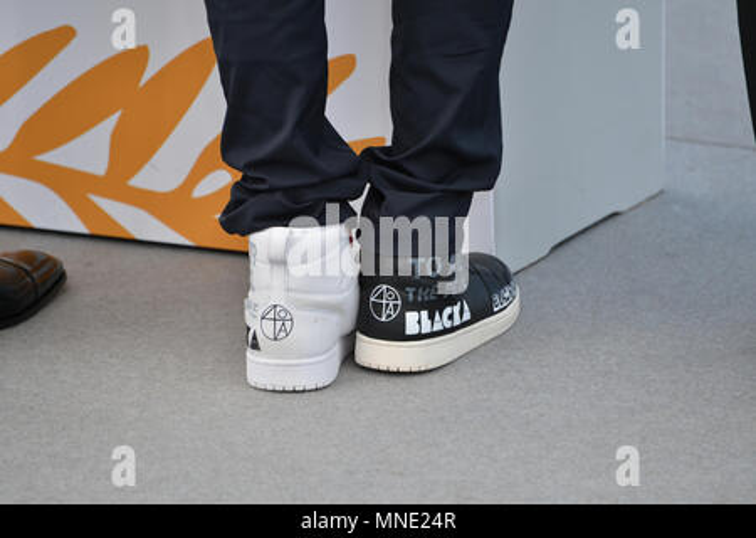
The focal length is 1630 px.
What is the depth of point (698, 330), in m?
1.699
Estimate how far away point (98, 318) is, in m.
1.762
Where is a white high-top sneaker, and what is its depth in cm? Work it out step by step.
Location: (299, 306)
Opposite edges: (289, 390), (311, 227)
Size in the image = sqrt((311 - 289)**2 + (390 - 227)**2) = 164 px
Actual size ~ 15.5 cm
Distance = focal length * actual size / size in the image = 1630 * 15.5 / 164 = 154.1 cm
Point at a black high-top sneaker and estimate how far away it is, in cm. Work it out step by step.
Location: (432, 316)
Opposite edges: (357, 338), (518, 293)
Size in the image = sqrt((518 - 357)**2 + (338 - 293)**2) = 167 px
Actual size ~ 16.4 cm
Distance = focal length * actual size / size in the image = 1630 * 16.4 / 167 = 160.1 cm
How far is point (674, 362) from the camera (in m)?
1.618
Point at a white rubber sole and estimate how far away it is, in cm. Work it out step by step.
Location: (432, 345)
Opposite edges: (358, 363), (516, 320)
Size in the image = sqrt((516 - 358)**2 + (363 - 320)**2) = 164 px
Actual size ~ 16.1 cm
Distance = focal length * actual size / size in the image = 1630 * 16.1 / 164 = 160.0 cm
